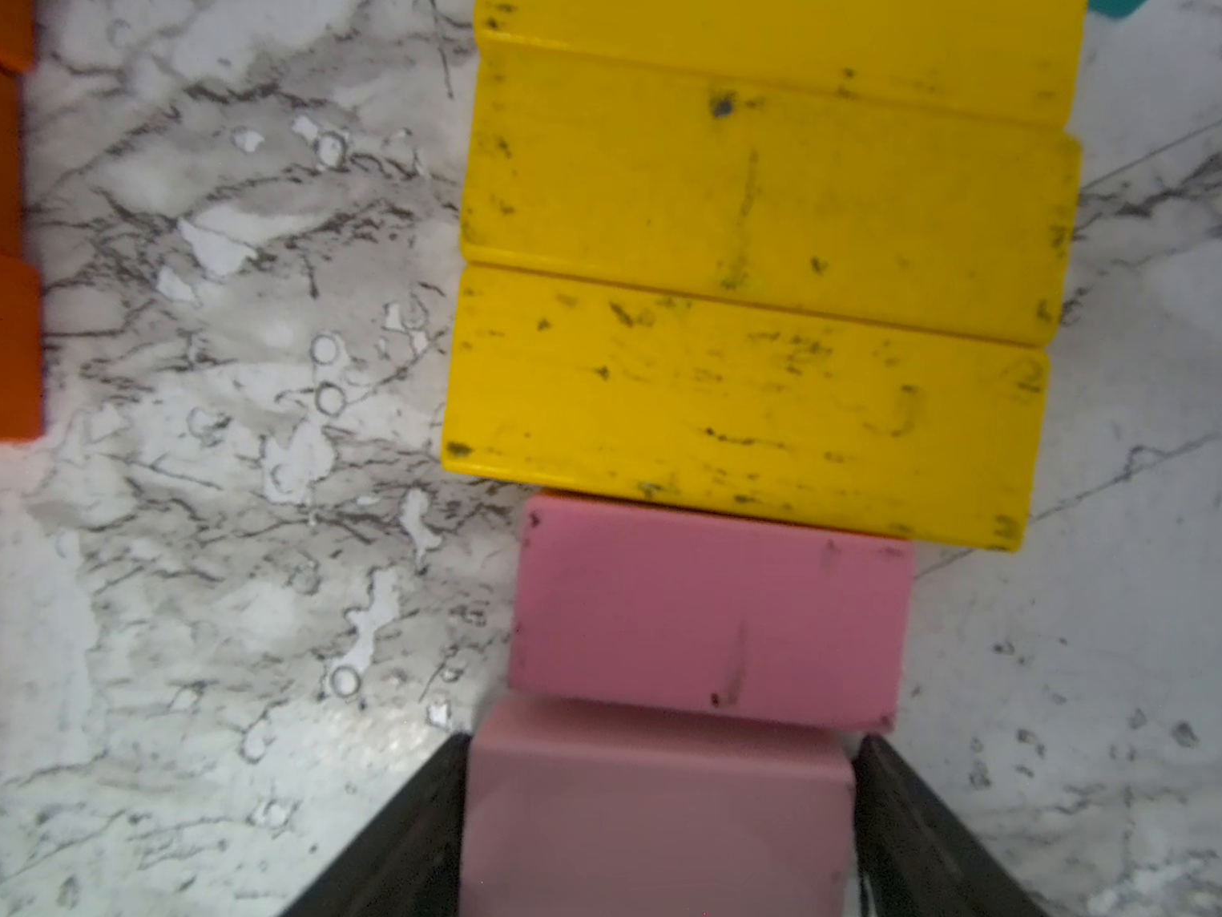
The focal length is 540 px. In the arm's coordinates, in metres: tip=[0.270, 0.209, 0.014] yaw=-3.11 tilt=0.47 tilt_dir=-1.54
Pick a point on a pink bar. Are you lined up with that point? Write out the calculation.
Pink bar: at (711, 612)
Where the gripper would land: (675, 776)
Error right in the image: about 0.005 m
Error up in the image: about 0.030 m
Image right, in the arm's axes = (cos(yaw), sin(yaw)) = (cos(-3.11), sin(-3.11)) = (-1.000, -0.032)
Image up, in the arm's axes = (-sin(yaw), cos(yaw)) = (0.032, -1.000)
Move = error right * image right + error up * image up = 0.005 * (-1.000, -0.032) + 0.030 * (0.032, -1.000) = (-0.004, -0.030) m
New position = tip + move = (0.270, 0.209) + (-0.004, -0.030) = (0.266, 0.179) m
Length of the move = sqrt((-0.004)^2 + (-0.030)^2) = 0.030 m
Lined up (within 0.02 m)? 0.030 >= 0.02, so no
